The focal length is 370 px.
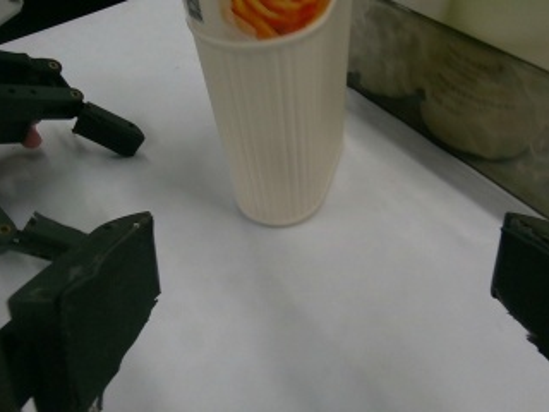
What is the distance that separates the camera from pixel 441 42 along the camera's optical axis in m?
0.20

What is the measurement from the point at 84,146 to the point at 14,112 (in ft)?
0.20

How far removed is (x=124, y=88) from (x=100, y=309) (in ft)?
0.95

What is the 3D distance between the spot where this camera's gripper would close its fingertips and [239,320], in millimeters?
96

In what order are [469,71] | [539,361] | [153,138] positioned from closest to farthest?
[539,361]
[469,71]
[153,138]

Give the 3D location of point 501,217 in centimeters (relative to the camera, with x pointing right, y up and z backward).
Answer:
(13.1, -0.6, -20.7)

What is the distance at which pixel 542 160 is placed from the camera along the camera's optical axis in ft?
0.61

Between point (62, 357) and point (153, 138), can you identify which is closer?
point (62, 357)

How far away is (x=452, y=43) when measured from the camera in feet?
0.64

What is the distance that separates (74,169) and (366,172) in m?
0.20

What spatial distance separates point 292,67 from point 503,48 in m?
0.12

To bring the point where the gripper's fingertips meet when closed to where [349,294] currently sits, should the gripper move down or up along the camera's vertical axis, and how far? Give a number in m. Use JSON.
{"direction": "down", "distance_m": 0.039}

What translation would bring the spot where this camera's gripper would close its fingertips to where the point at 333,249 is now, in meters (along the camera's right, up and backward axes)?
(0.019, -0.018, -0.094)

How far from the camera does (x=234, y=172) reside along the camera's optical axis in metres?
0.19

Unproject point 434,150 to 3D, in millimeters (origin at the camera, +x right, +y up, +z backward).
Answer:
(107, 37, -243)

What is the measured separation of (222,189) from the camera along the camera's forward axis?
240 millimetres

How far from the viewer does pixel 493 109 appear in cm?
19.4

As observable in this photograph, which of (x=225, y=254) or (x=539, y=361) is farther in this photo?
(x=225, y=254)

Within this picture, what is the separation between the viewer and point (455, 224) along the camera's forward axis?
20.8 cm

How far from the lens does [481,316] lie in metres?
0.18

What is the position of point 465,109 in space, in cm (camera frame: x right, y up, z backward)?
(11.0, 5.6, -20.9)

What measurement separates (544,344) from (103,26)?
0.43 m

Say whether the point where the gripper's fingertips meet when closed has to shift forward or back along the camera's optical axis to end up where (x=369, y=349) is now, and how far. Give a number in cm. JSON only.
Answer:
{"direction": "forward", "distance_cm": 6.1}

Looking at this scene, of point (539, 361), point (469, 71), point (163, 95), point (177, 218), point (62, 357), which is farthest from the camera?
point (163, 95)

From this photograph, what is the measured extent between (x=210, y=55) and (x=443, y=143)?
0.549ft

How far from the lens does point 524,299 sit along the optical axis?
78 mm
